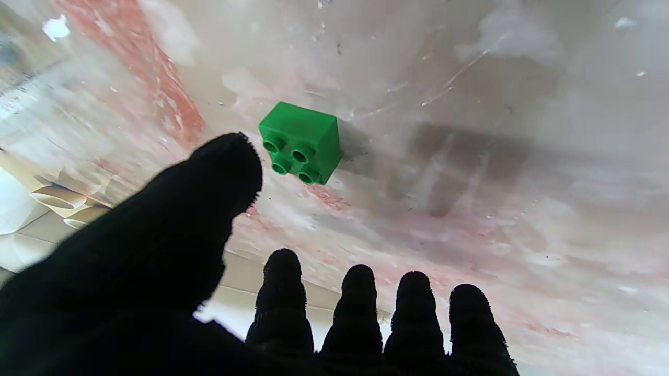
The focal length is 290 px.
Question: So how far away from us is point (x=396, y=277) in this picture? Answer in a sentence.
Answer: The camera sees point (x=396, y=277) at a depth of 27.2cm.

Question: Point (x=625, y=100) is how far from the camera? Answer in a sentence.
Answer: Along the camera's viewing axis, point (x=625, y=100) is 8.5cm out.

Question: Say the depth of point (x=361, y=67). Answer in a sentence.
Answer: The camera is separated from point (x=361, y=67) by 11.3cm.

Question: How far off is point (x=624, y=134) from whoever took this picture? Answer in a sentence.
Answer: Point (x=624, y=134) sits 9.2cm from the camera.

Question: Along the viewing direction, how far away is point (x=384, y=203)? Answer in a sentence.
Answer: The distance from the camera to point (x=384, y=203) comes out to 18.2cm.

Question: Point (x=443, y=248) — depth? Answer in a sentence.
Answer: The distance from the camera to point (x=443, y=248) is 19.8cm.

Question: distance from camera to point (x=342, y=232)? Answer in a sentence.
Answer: The distance from the camera to point (x=342, y=232) is 24.4cm.

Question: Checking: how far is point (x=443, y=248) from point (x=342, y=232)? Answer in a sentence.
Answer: Point (x=443, y=248) and point (x=342, y=232) sit about 8.4cm from each other.

